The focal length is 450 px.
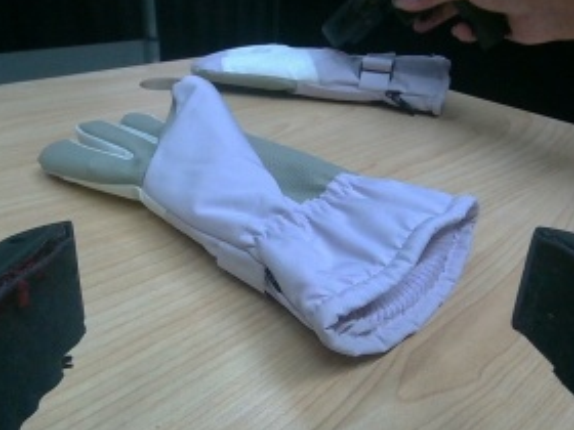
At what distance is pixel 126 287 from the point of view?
0.633 feet

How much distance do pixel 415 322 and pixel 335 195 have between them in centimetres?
6.6

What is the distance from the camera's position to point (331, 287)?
0.522 ft

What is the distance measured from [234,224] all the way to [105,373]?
0.076 m

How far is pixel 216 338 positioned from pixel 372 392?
0.061 m

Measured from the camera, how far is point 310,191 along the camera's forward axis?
0.222m

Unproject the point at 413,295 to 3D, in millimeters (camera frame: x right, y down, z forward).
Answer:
(50, 33, 181)

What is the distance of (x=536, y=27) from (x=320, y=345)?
299mm

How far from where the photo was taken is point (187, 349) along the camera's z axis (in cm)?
16.6

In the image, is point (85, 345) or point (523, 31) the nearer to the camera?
point (85, 345)

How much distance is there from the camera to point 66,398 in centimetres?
14.3

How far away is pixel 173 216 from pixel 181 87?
9.1 cm

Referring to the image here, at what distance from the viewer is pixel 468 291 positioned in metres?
0.209

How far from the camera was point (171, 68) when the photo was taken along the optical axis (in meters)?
0.529

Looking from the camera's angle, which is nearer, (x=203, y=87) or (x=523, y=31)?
(x=203, y=87)

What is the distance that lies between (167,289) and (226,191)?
51 millimetres

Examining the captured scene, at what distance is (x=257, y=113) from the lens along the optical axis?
399mm

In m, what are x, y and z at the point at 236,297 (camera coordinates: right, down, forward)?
(-0.022, 0.036, 0.193)

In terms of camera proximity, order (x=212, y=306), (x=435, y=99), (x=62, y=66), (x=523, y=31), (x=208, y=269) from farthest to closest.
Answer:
1. (x=62, y=66)
2. (x=435, y=99)
3. (x=523, y=31)
4. (x=208, y=269)
5. (x=212, y=306)

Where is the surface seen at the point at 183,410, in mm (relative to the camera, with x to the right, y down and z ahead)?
(-34, 65, 143)

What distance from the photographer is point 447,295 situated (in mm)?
204

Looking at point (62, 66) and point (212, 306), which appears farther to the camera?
point (62, 66)

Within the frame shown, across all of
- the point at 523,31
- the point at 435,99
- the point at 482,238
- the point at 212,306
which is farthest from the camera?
the point at 435,99
